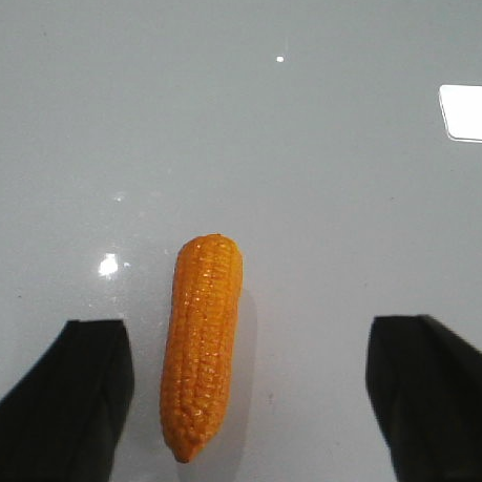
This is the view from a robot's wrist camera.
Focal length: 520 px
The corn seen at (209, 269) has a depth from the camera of 32 cm.
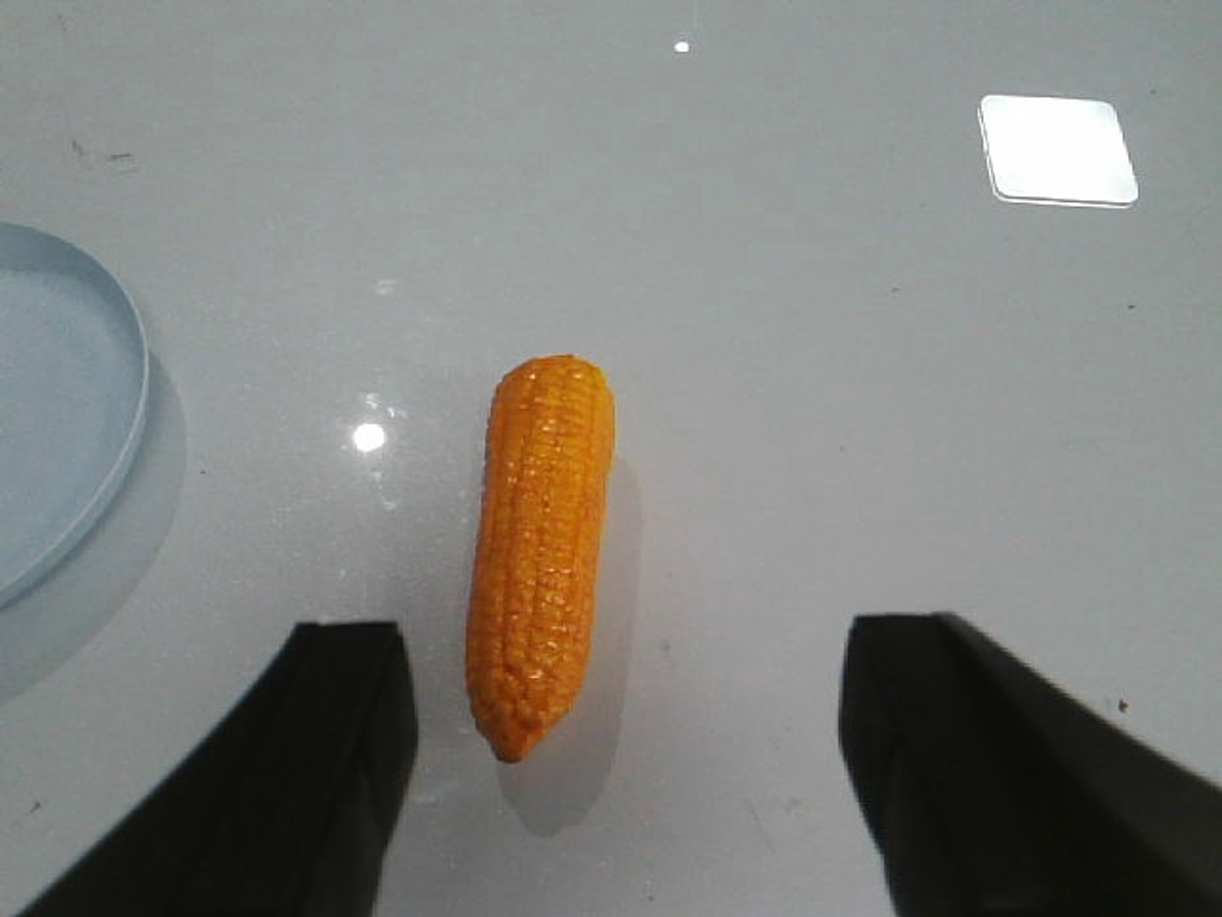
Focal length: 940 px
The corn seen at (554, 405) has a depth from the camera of 31 cm.
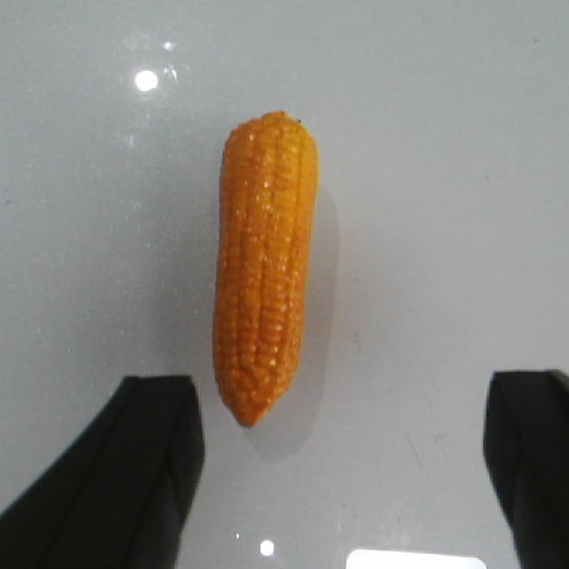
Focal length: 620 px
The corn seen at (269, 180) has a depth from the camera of 27 cm.
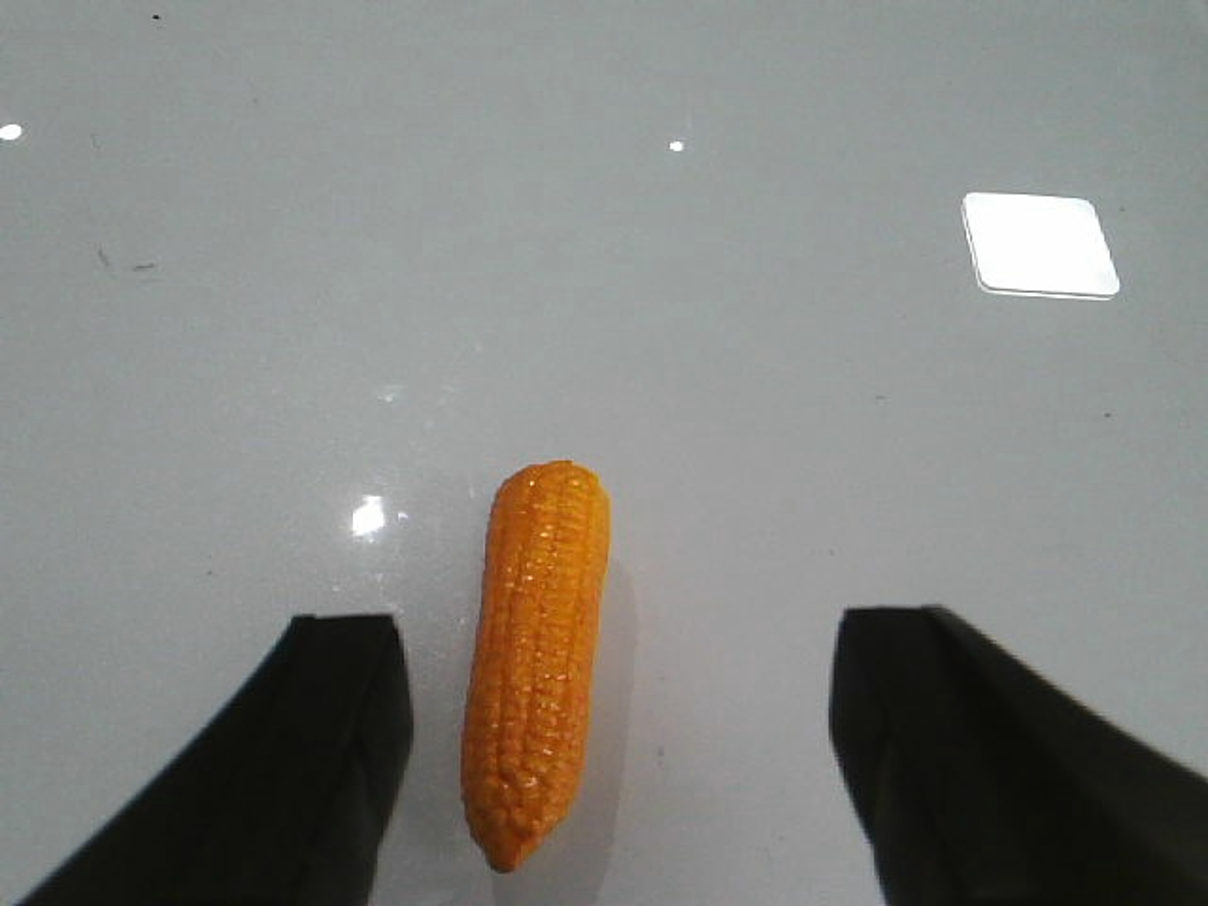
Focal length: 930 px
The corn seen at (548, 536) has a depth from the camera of 32 cm.
